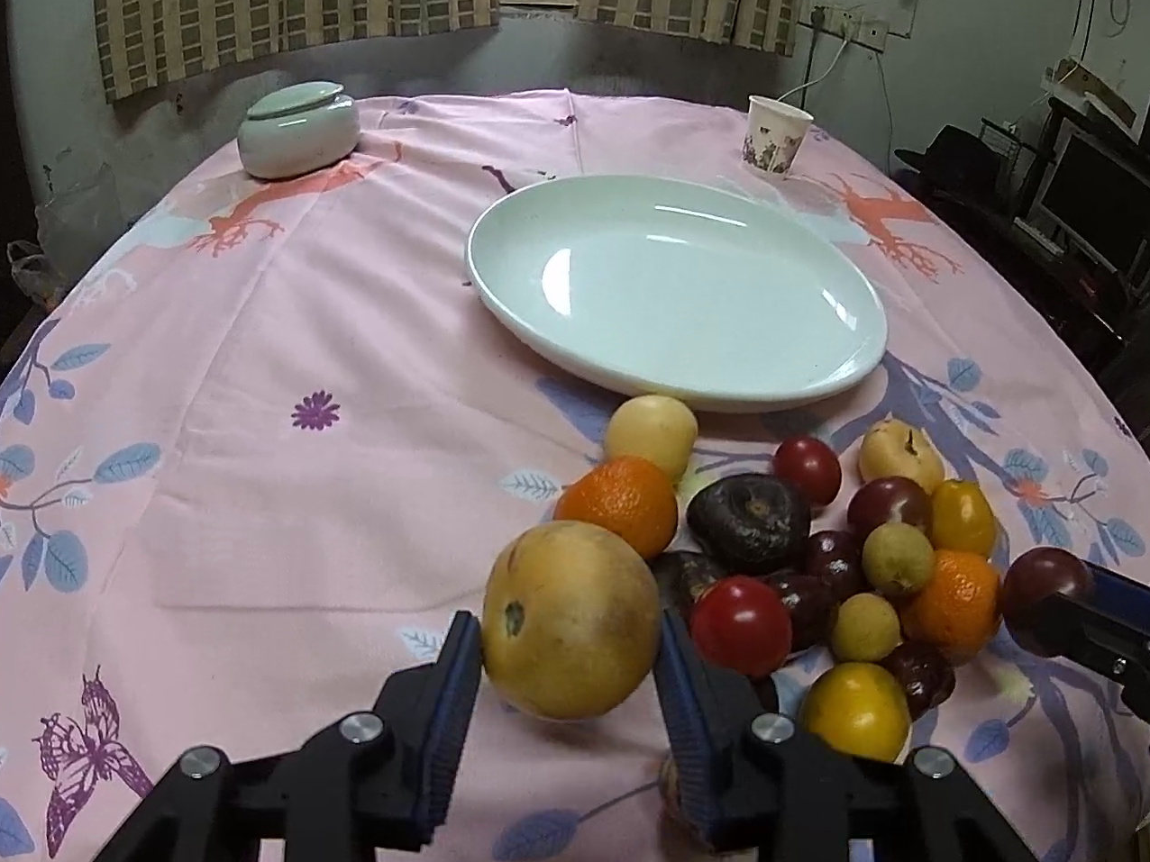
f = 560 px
need distance the pink tablecloth at (295, 344) to the tan pear at (572, 619)
(in cm) Reply in plain English.
26.0 cm
check: width of the tan pear at (572, 619) < 1.7 cm?
No
Is it the pink tablecloth at (295, 344) or the tan pear at (572, 619) that's farther from the camera? Reply in plain English.
Farther: the pink tablecloth
